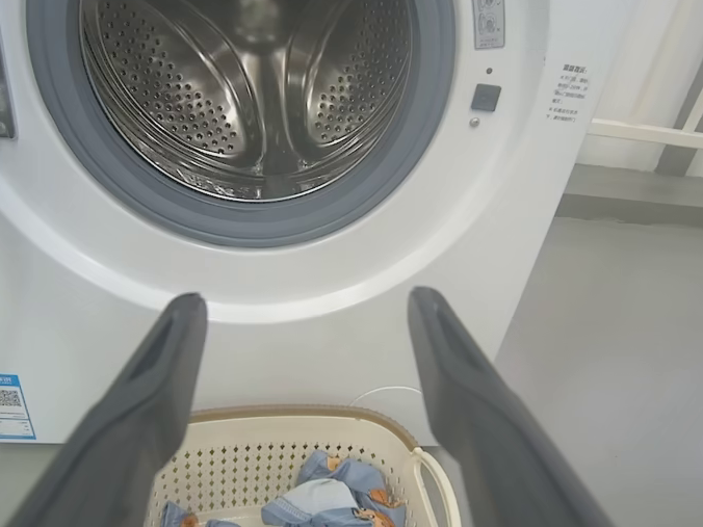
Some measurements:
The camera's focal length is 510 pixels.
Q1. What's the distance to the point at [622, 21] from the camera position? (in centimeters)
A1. 37.8 cm

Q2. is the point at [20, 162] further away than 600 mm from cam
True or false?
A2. false

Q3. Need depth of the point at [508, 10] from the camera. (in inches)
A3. 14.9 in

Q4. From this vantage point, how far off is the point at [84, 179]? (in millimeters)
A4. 409 mm

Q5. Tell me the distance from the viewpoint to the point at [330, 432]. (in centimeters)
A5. 55.3 cm

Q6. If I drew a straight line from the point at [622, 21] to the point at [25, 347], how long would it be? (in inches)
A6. 23.2 in

